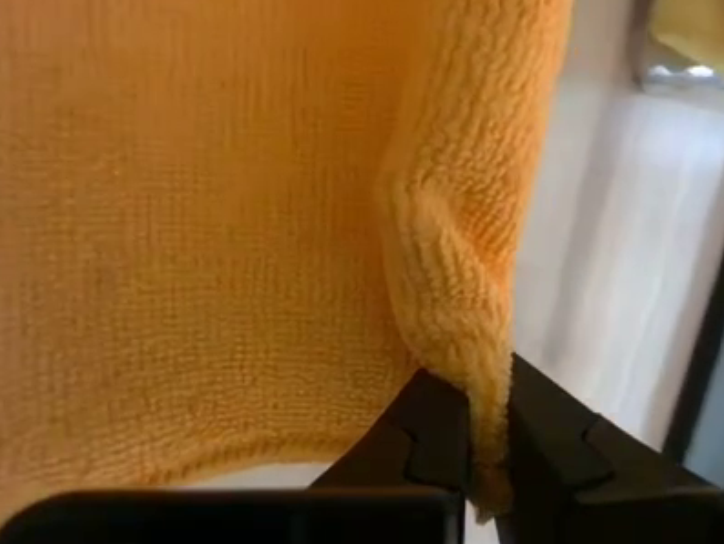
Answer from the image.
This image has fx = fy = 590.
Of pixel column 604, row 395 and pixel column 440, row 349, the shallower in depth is pixel column 440, row 349.
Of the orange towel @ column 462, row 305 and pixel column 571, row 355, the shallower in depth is the orange towel @ column 462, row 305.
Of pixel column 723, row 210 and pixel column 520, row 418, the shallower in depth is pixel column 520, row 418.
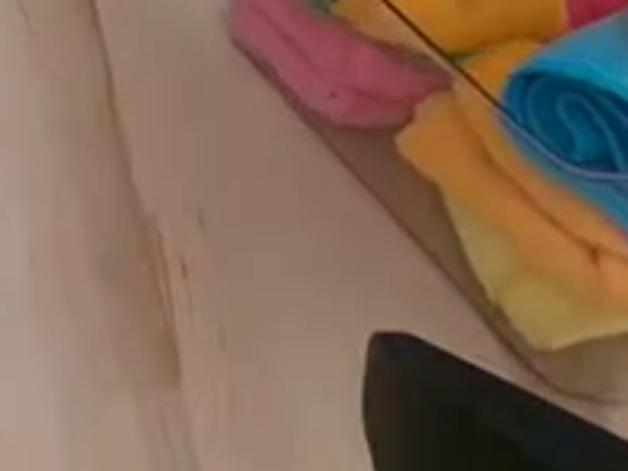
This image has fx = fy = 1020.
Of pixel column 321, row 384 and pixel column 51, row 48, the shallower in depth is pixel column 321, row 384.
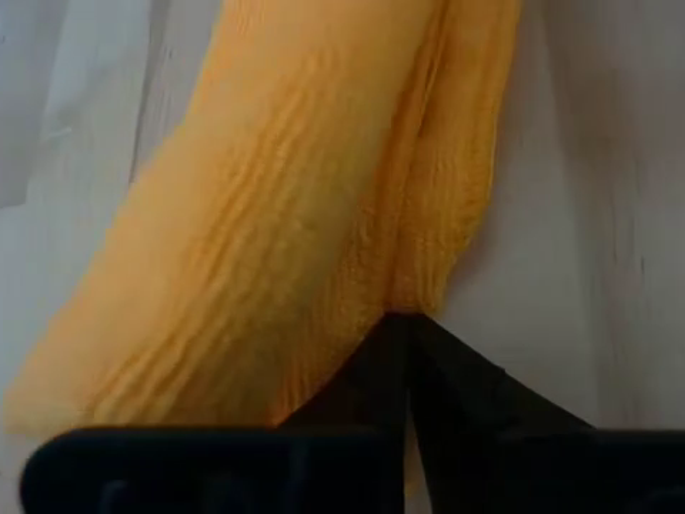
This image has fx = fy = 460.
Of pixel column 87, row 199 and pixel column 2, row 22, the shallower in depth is pixel column 87, row 199.
